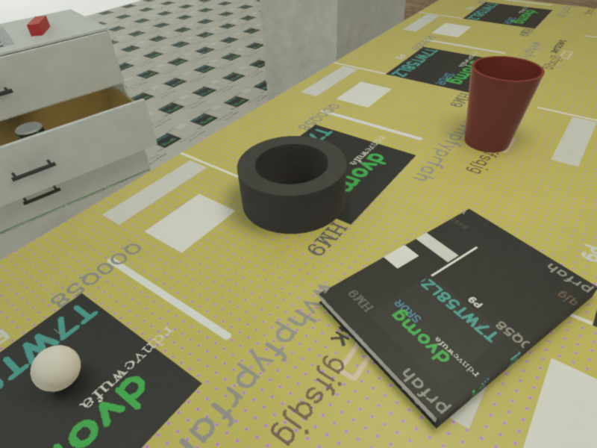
**Question:** How big is the depth gap between the book seen at (454, 310) and the ball seen at (55, 368)?
A. 2.1 centimeters
B. 1.0 centimeters
C. 4.5 centimeters
**Answer:** C. 4.5 centimeters

**Question:** How far are the book seen at (454, 310) and the surface at (506, 96) from each other?
A. 50.9 centimeters
B. 95.0 centimeters
C. 27.3 centimeters
D. 177.4 centimeters
**Answer:** C. 27.3 centimeters

**Question:** Who is nearer to the camera, the surface at (192, 101) or the cup seen at (498, 100)?
A. the cup seen at (498, 100)
B. the surface at (192, 101)
**Answer:** A. the cup seen at (498, 100)

**Question:** Need the closer of the surface at (465, 202) and the surface at (213, 313) to the camera.
A. the surface at (213, 313)
B. the surface at (465, 202)
**Answer:** A. the surface at (213, 313)

**Question:** Please report the distance between the lens and the surface at (541, 142).
A. 54.8 centimeters
B. 95.7 centimeters
C. 167.4 centimeters
**Answer:** A. 54.8 centimeters

**Question:** Depth reading at the surface at (351, 299)?
A. 21.1 centimeters
B. 35.1 centimeters
**Answer:** B. 35.1 centimeters

**Question:** how far behind the surface at (506, 96), depth-wise, is the surface at (31, 114)?
A. 89.9 centimeters
B. 399.0 centimeters
C. 840.4 centimeters
D. 189.4 centimeters
**Answer:** A. 89.9 centimeters

**Question:** Let me check the distance from the surface at (541, 142) to the cup seen at (498, 100).
A. 11.2 centimeters
B. 4.4 centimeters
C. 7.0 centimeters
**Answer:** A. 11.2 centimeters

